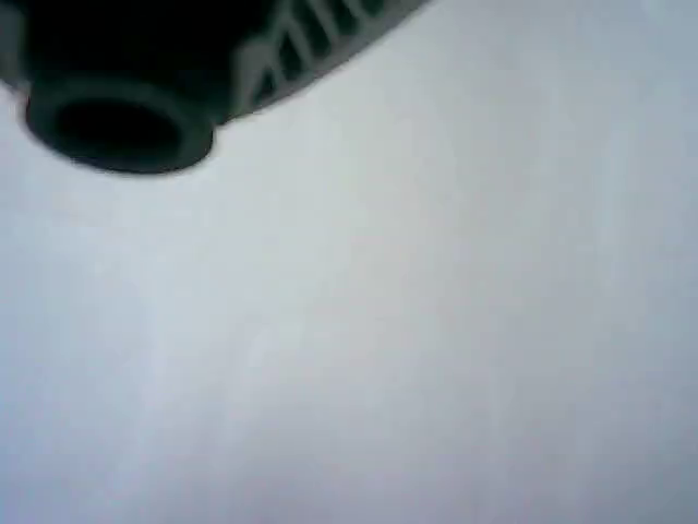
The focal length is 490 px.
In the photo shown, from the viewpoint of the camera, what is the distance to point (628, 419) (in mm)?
239

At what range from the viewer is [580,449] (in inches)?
9.59

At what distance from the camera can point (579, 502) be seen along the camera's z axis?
0.823 feet

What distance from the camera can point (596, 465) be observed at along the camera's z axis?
0.246m

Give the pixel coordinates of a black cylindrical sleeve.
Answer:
(121, 124)

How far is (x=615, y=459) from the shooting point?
24.4cm

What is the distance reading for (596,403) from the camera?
0.779 feet

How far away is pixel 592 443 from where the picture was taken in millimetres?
243

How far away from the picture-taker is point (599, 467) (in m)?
0.246
